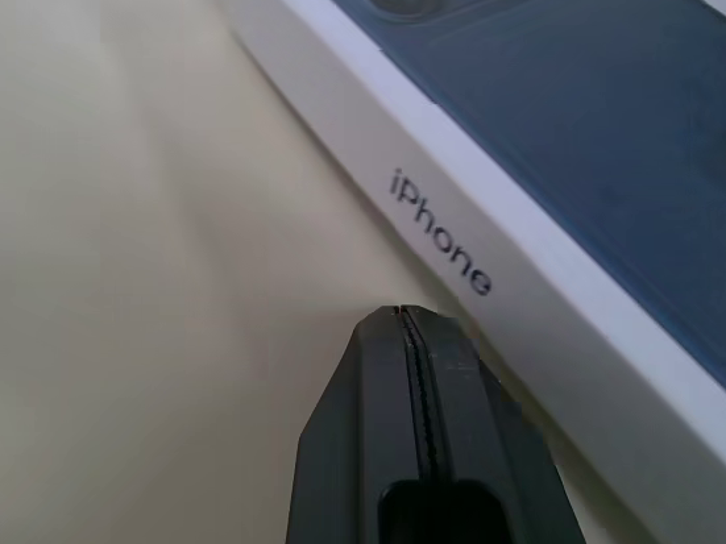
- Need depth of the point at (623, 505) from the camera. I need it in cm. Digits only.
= 8.4
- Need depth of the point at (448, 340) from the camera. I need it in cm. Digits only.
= 7.5
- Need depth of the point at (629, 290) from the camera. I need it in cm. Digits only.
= 7.4
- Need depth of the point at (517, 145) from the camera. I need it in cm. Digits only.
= 8.6
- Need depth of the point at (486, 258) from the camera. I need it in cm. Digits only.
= 8.4
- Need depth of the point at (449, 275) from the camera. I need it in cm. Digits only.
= 9.5
